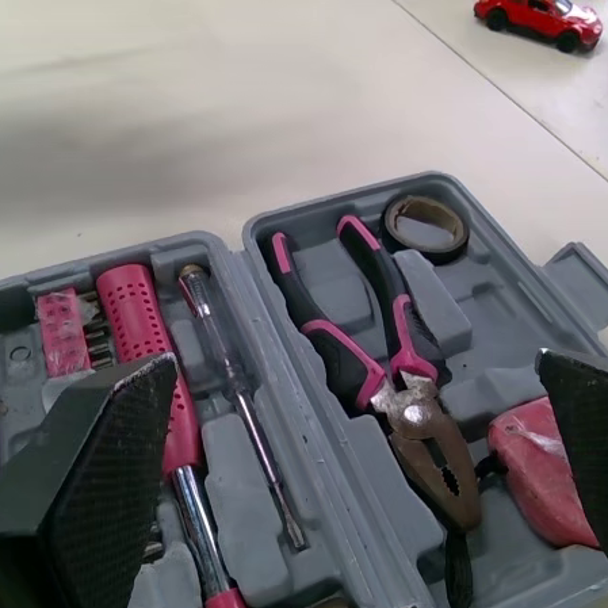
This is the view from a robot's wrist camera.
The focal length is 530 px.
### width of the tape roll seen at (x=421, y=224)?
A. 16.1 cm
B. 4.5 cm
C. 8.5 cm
B

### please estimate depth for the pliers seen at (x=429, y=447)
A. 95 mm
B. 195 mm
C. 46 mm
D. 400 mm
B

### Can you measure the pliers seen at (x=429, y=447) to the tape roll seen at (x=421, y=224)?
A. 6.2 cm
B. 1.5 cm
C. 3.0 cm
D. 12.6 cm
D

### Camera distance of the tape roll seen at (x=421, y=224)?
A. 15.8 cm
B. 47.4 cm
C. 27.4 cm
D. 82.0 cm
C

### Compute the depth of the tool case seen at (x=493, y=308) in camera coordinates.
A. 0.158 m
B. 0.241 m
B

